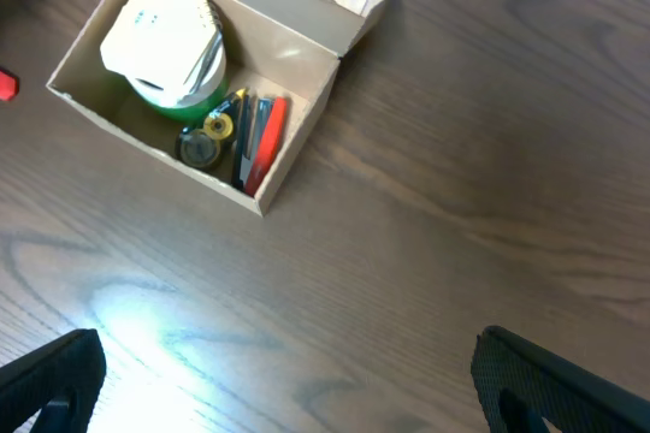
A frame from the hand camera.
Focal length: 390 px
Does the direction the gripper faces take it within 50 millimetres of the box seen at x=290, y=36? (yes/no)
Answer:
No.
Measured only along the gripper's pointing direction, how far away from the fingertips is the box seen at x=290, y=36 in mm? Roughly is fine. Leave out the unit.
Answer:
279
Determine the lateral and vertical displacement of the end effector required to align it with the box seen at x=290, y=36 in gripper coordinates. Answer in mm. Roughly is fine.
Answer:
right: 2; up: 71
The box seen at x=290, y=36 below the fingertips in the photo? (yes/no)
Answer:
No.
